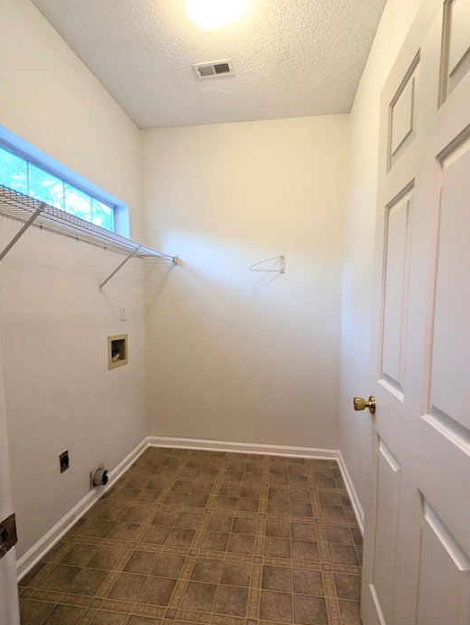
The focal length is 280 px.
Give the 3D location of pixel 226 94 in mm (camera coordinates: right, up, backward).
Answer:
(-59, 1571, -2069)

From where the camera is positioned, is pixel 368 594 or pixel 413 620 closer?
pixel 413 620

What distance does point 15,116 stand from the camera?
1358 millimetres

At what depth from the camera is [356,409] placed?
1059 mm

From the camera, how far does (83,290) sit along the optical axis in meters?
1.83

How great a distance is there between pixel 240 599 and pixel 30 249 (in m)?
1.92

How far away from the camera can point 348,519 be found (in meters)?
1.72

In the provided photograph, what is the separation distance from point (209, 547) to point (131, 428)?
1187mm

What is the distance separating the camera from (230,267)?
2483 millimetres

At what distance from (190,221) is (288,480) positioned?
88.7 inches

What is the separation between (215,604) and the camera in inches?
48.5

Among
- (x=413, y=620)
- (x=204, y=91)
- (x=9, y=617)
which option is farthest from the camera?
(x=204, y=91)

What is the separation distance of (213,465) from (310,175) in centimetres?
253

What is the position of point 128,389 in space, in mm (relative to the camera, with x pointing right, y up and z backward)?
(-879, -639, -2350)

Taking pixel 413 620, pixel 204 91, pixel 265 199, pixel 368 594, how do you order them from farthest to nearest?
pixel 265 199 > pixel 204 91 > pixel 368 594 > pixel 413 620

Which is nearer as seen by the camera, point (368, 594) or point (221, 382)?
point (368, 594)

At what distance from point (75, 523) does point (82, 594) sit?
50cm

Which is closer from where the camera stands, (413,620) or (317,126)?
(413,620)

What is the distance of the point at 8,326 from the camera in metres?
1.31

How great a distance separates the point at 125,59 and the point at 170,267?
139cm

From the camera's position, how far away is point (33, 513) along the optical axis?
4.82ft

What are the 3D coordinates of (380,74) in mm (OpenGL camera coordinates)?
(771, 1255, -1497)

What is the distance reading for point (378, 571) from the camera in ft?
3.23
